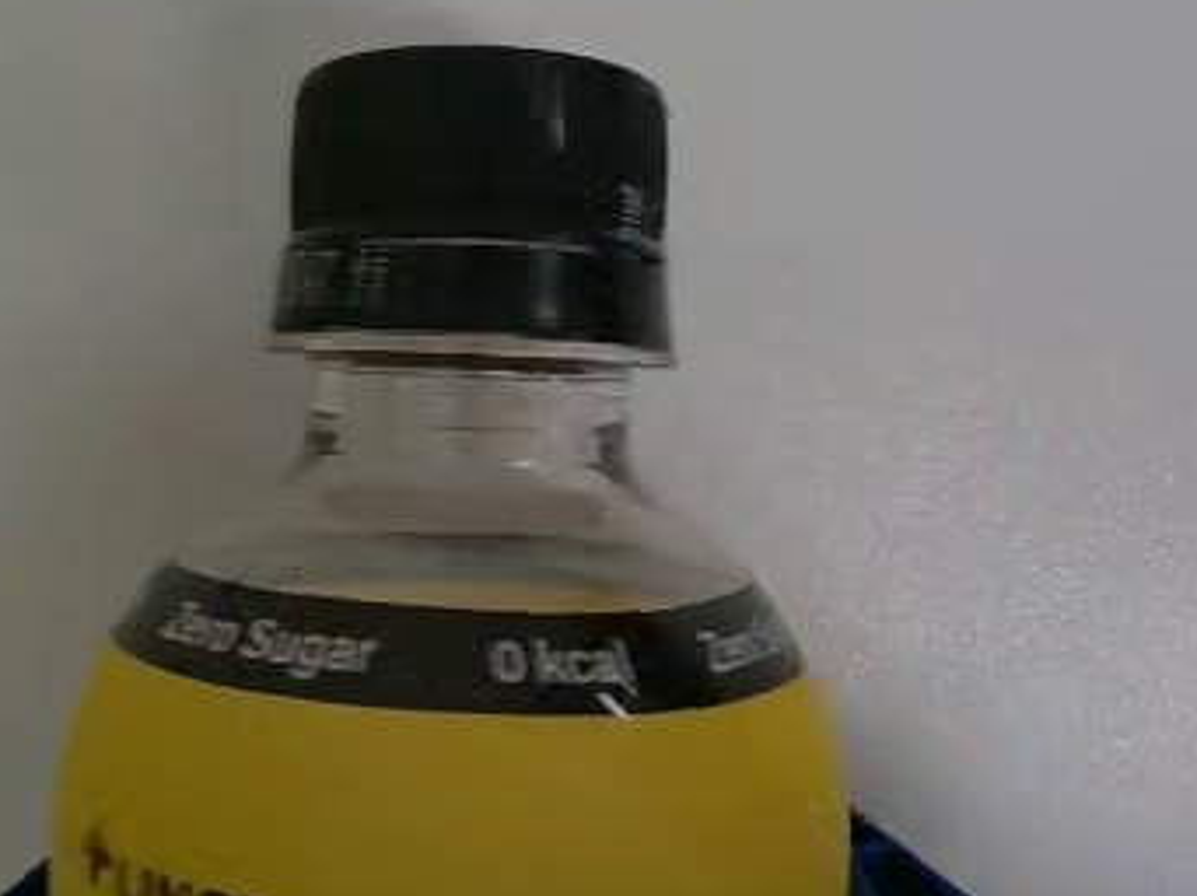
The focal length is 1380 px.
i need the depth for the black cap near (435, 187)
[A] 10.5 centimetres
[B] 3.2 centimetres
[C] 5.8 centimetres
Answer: [A]
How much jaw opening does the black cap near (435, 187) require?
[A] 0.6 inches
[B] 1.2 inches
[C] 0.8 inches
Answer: [B]
